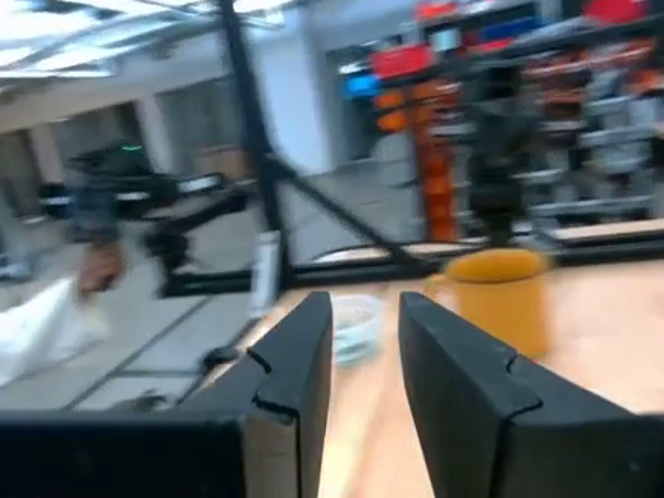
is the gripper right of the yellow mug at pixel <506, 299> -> no
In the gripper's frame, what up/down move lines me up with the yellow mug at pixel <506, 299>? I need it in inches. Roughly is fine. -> down by 7
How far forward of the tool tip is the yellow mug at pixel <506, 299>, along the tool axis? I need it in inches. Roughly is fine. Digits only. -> 13
